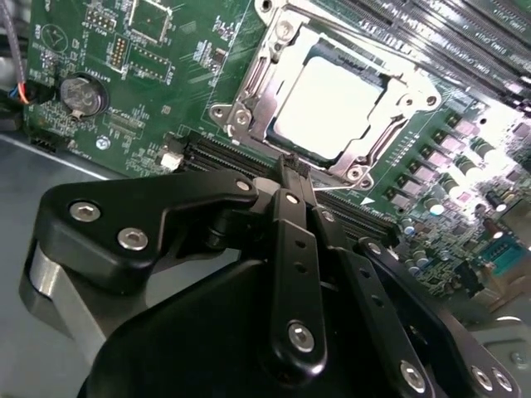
the coin battery aperture needed: 2.3 cm
